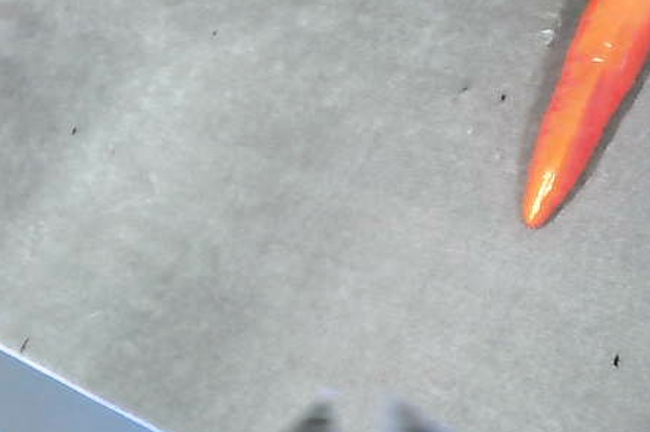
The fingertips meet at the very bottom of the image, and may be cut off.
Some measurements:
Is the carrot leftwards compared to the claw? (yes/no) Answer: No.
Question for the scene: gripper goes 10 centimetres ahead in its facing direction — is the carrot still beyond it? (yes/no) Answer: Yes.
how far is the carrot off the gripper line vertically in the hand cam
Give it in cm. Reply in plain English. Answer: In the eye-in-hand camera, the up/down gap between the gripper's aim and the carrot is 6.9 centimetres up.
